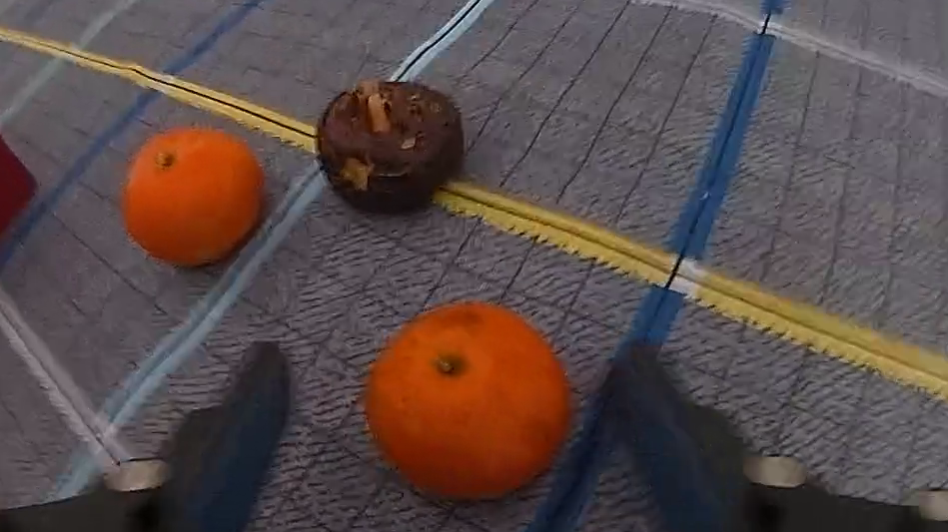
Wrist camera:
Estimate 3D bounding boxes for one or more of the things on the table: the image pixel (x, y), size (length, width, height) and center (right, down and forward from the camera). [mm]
1. dark brown mangosteen: [384, 146], [36, 25, 26], [-20, -28, 155] mm

